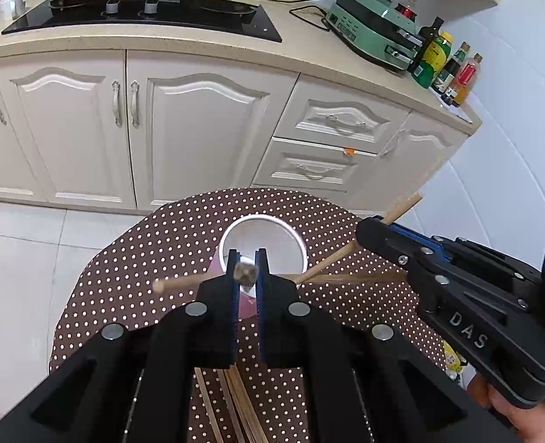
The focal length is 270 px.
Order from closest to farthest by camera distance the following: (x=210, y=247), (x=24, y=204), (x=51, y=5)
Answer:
(x=210, y=247)
(x=51, y=5)
(x=24, y=204)

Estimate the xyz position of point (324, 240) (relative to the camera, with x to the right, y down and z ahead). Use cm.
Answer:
(7.6, 2.8, 39.4)

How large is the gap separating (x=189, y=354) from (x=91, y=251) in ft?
3.456

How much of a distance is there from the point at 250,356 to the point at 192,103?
0.559 metres

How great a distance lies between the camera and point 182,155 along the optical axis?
736mm

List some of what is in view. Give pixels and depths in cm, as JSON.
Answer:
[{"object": "white cup", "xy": [263, 241], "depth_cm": 26.4}, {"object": "round tabletop", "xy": [141, 252], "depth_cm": 29.3}]

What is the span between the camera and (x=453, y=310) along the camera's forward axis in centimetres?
8.3

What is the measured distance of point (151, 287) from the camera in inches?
10.94

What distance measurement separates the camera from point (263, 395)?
0.257 meters

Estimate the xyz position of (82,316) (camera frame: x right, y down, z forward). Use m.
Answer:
(-0.203, 0.112, 0.229)

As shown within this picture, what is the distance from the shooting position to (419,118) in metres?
0.736

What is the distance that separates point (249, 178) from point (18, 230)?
1.012 m

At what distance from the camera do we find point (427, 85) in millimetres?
783

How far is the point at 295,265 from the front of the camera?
0.244 metres

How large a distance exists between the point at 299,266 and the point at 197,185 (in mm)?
707

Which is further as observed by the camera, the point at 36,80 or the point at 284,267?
the point at 36,80

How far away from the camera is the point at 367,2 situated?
0.582 meters

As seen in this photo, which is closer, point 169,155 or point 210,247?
point 210,247
